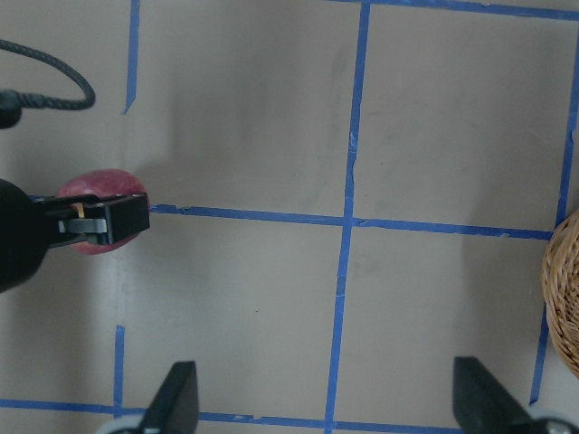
What forward advance puts the fingertips level with the red apple located at [105, 183] (centimeters)? Number only.
23.0
Compute the x-y correction (gripper frame, no approach) needed to point the gripper at the red apple located at [105, 183]. I need it in centimeters. Number only. Use signs: + is right and down.
[-18.4, -6.6]
